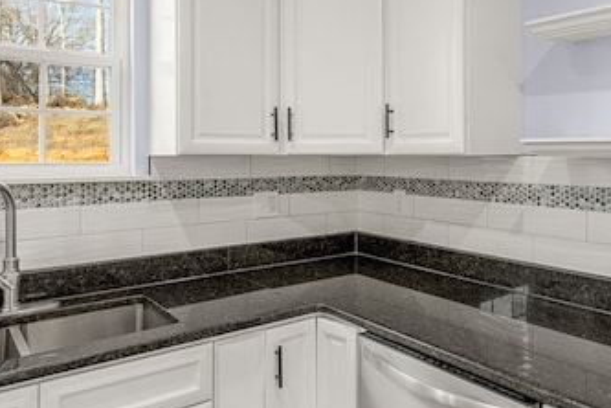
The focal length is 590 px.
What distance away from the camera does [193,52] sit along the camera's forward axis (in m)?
2.04

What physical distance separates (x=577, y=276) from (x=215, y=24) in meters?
1.47

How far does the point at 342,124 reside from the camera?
7.18 ft

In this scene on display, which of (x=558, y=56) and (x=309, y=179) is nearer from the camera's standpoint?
(x=558, y=56)

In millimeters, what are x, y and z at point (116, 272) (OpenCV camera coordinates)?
(-643, 231, 2214)

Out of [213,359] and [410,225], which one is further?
[410,225]

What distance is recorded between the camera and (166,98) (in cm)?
210

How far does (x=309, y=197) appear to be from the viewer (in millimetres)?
2635

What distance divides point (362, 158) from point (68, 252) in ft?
4.08

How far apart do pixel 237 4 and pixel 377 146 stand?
2.32 feet

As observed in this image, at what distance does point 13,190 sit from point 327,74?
1.10m

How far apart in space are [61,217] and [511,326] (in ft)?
4.91

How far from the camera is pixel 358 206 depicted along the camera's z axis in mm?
2751

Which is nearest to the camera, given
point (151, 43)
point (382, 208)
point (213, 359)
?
point (213, 359)

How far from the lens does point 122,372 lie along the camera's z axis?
165 cm

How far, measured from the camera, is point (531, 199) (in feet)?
6.37

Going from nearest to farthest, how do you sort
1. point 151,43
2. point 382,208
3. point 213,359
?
point 213,359 → point 151,43 → point 382,208

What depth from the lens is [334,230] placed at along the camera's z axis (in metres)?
2.71

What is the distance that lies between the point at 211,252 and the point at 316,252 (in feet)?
1.56

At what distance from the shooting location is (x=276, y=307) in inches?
75.3

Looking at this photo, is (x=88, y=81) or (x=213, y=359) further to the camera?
(x=88, y=81)

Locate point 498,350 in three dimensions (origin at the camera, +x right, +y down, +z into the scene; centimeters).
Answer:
(48, 36, 145)

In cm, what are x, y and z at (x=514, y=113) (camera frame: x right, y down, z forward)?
(72, -31, 194)
